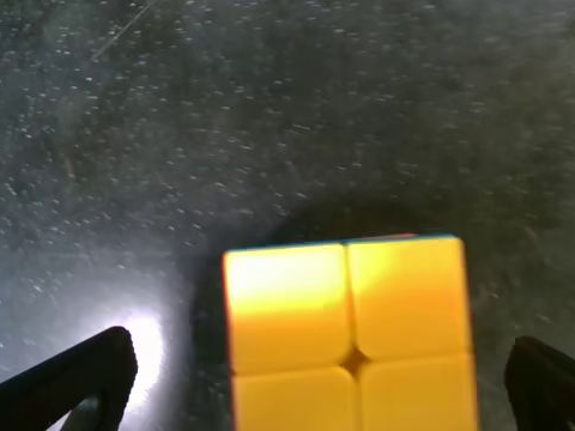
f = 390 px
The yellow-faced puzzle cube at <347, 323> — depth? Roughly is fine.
Somewhere near 8 centimeters.
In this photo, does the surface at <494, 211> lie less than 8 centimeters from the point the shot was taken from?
no
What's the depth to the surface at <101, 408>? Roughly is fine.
It's about 9 centimeters away.
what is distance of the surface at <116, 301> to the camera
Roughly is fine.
It's about 13 centimeters away.
